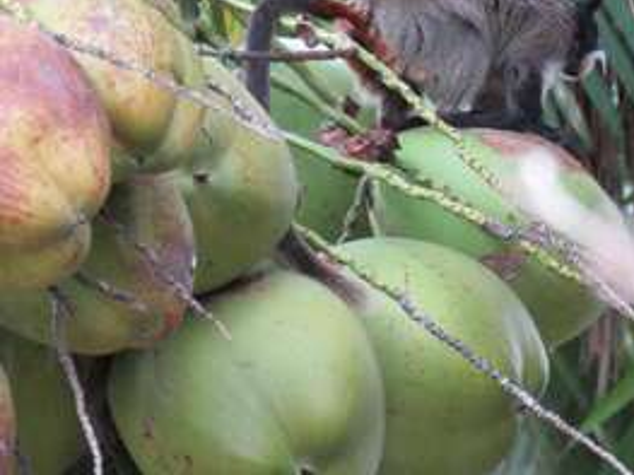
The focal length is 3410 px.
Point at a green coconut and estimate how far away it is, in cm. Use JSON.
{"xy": [476, 191], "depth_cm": 274.4}
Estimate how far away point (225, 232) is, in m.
2.383
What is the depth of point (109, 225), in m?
2.250
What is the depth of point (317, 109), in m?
2.817
